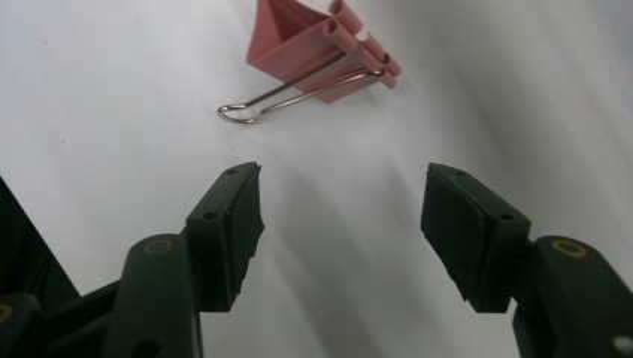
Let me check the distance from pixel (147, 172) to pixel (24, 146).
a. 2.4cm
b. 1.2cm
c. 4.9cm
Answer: c.
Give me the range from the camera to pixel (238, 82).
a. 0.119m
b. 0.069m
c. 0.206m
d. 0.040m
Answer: a.
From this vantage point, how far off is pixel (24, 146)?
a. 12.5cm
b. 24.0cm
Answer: a.
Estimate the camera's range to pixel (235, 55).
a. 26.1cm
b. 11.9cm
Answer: b.
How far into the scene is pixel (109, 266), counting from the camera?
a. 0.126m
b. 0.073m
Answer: a.
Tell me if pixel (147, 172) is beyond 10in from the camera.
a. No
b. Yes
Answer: a.
